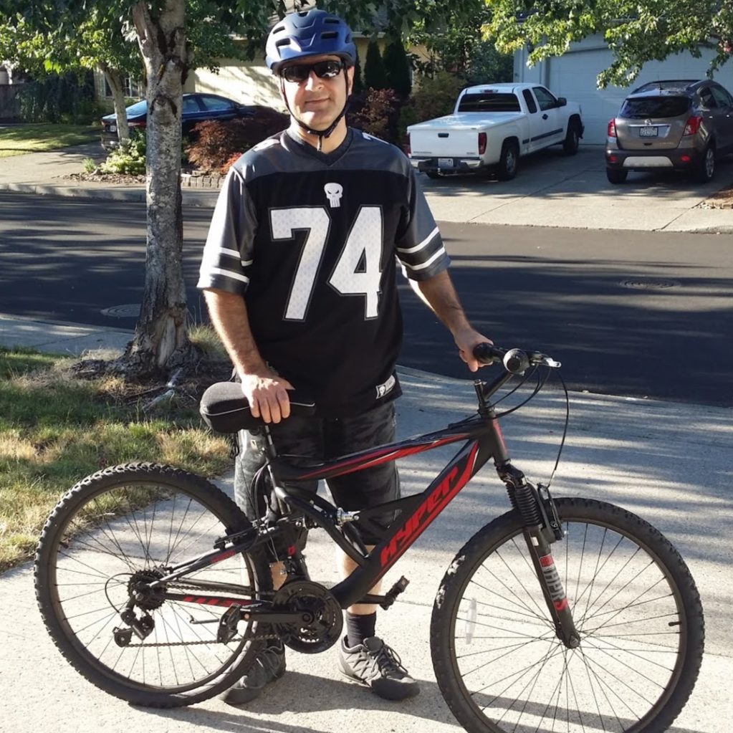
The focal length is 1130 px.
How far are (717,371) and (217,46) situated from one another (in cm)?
1602

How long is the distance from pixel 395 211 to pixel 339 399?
0.58 meters

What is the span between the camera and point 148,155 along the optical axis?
677 centimetres

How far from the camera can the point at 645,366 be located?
315 inches

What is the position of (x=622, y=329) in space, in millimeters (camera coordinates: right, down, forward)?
(2084, -298, 9163)

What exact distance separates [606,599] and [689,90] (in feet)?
53.1

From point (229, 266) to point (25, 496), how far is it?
2.32 metres

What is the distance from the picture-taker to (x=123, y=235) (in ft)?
49.9

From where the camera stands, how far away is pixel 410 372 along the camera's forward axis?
25.4ft

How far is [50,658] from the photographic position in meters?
3.73

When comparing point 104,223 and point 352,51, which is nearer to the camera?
point 352,51

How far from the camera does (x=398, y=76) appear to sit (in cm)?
2656

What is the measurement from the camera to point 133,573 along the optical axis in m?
3.46

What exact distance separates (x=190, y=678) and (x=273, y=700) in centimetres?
28

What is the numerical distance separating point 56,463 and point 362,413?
258 cm

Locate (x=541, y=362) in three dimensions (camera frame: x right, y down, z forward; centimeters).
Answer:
(47, -1, 300)

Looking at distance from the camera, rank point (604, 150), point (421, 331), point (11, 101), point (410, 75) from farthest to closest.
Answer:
1. point (11, 101)
2. point (410, 75)
3. point (604, 150)
4. point (421, 331)

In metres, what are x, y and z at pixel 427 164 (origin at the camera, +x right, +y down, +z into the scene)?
(1.08, -3.60, 20.03)

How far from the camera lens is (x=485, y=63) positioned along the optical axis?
90.8 feet

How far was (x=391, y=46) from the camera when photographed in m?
25.4

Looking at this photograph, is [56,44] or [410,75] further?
[410,75]

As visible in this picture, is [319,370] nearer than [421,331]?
Yes

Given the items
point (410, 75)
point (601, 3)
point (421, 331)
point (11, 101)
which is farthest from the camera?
point (11, 101)
